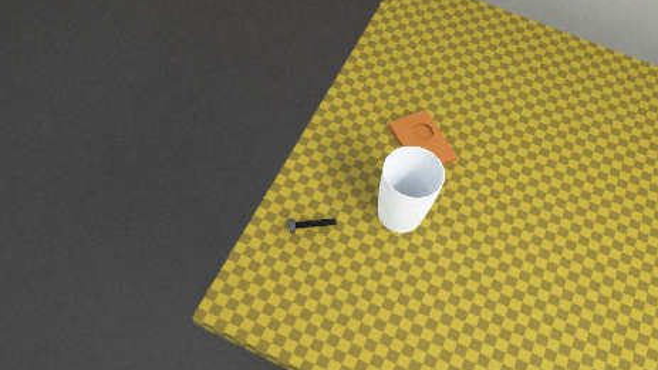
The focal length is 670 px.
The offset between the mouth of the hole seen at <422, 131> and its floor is 6 millimetres.
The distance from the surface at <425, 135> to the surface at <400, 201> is 184 millimetres.
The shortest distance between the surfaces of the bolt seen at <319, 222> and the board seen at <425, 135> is 137 millimetres.
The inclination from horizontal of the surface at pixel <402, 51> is 0 degrees.
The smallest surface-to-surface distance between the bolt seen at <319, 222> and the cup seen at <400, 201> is 57 millimetres.
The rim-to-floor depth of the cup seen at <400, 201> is 93 millimetres.
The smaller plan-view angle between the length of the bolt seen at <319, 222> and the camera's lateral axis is 9 degrees.
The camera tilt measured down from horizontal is 59 degrees.
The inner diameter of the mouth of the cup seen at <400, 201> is 71 millimetres.
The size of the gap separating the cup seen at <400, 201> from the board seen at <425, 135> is 34 millimetres.
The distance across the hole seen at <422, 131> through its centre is 31 millimetres.
